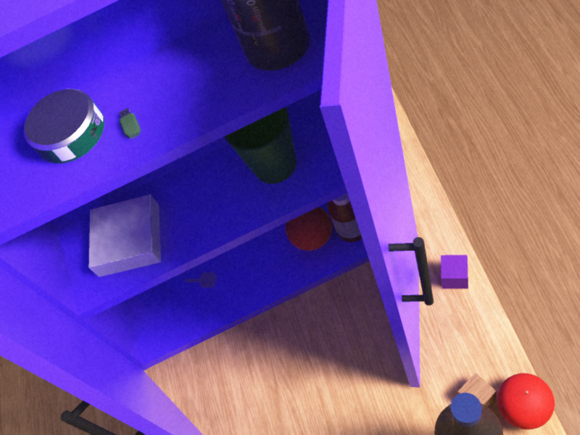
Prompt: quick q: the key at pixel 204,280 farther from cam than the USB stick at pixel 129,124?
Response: yes

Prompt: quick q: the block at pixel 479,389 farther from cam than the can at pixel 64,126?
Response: yes

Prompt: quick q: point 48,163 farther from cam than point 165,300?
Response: no

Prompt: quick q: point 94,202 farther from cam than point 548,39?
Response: no

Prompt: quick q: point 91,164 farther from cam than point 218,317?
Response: no

